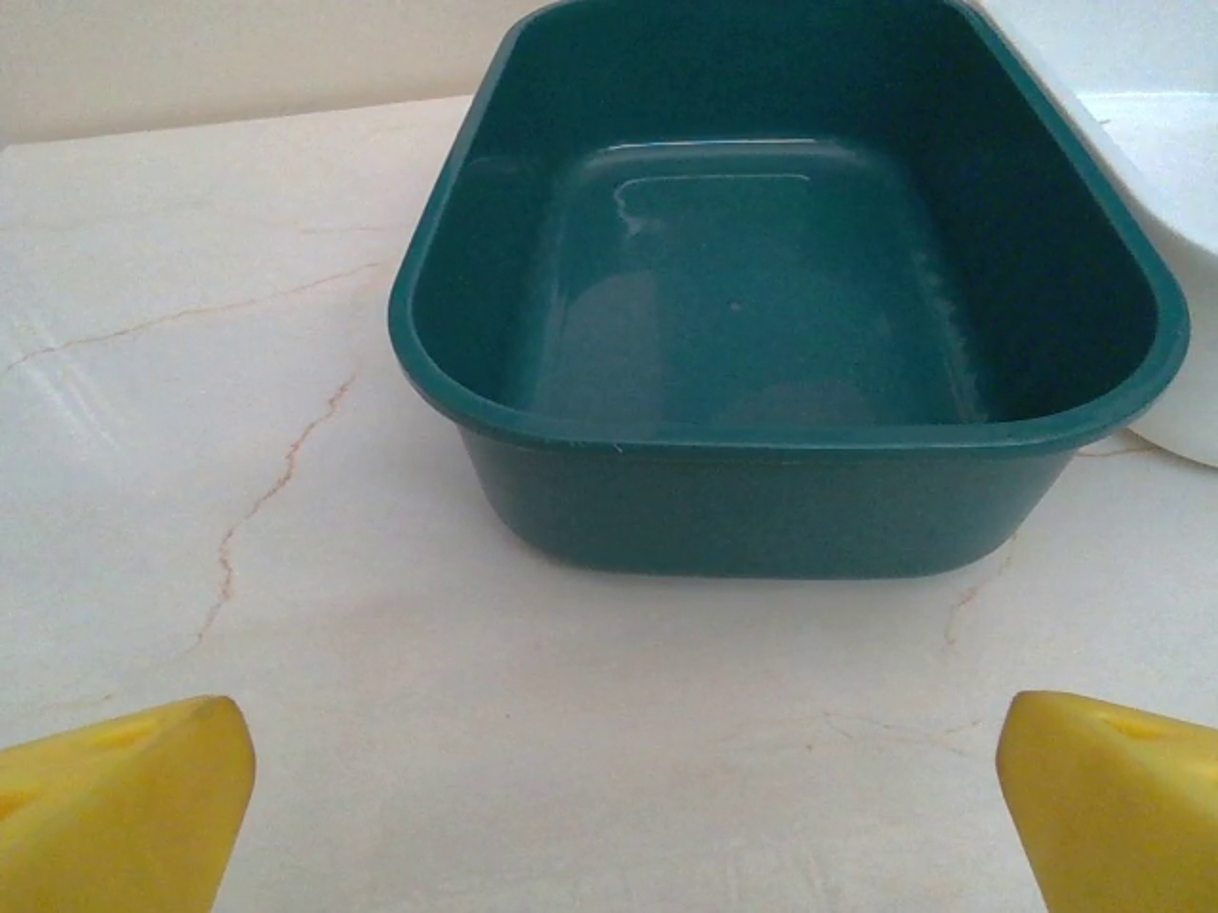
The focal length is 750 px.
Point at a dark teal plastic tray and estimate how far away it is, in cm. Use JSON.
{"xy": [775, 293], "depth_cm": 25.7}
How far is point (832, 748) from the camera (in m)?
0.157
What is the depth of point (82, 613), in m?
0.191
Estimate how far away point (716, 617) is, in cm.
17.9
